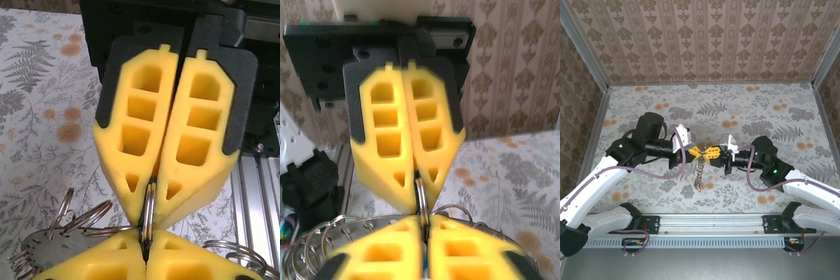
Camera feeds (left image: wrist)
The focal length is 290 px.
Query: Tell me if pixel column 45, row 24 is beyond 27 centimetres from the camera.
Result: Yes.
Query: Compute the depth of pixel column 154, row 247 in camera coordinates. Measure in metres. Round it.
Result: 0.08 metres.
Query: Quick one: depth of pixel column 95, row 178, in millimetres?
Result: 416 millimetres.
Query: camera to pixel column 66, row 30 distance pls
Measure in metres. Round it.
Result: 0.63 metres.
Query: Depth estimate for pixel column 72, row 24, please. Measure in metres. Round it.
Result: 0.64 metres.
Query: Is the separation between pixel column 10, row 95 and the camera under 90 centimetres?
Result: Yes.
